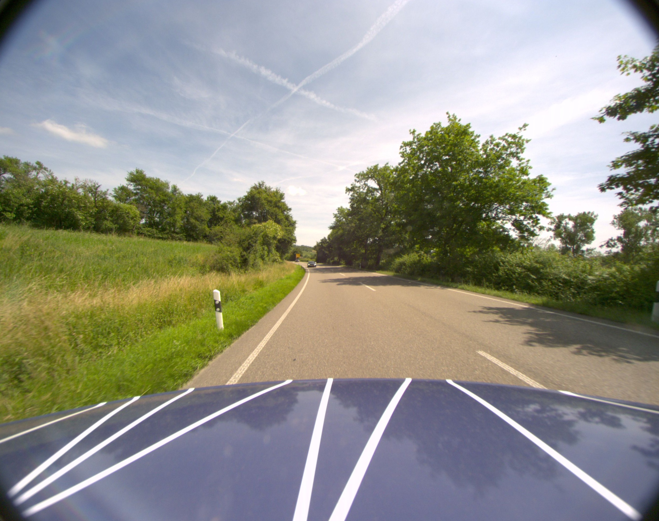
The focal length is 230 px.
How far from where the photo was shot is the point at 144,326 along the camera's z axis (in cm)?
531

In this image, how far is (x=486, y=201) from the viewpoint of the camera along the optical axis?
14110mm

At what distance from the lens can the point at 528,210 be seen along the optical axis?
50.5 feet

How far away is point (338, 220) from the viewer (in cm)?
4427

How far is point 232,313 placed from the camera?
23.1ft

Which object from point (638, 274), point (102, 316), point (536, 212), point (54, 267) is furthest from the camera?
point (536, 212)

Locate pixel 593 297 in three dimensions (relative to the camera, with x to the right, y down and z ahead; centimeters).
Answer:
(916, 120, 808)

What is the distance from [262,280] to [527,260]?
15.2m

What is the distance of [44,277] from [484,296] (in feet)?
50.4

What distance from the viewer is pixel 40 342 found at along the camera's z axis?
319cm

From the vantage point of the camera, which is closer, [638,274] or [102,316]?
[102,316]

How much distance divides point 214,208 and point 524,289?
51.4 meters

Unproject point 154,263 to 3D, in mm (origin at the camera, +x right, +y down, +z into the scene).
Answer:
(-8709, 8, 11447)

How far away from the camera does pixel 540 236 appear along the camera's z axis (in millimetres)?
14501

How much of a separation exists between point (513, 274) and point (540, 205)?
4.40 m

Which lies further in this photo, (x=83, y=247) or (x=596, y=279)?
(x=83, y=247)

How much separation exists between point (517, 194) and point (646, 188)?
708cm

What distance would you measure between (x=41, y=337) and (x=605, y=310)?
1350 centimetres

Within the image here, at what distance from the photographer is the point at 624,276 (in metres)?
7.65

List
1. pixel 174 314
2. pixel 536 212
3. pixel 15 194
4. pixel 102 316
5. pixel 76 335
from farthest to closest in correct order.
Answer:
pixel 15 194 > pixel 536 212 > pixel 174 314 > pixel 102 316 > pixel 76 335

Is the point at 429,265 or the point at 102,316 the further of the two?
the point at 429,265

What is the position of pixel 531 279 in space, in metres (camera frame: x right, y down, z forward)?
(8.86, 0.71, 10.21)

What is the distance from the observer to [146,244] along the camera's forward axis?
15.4 metres
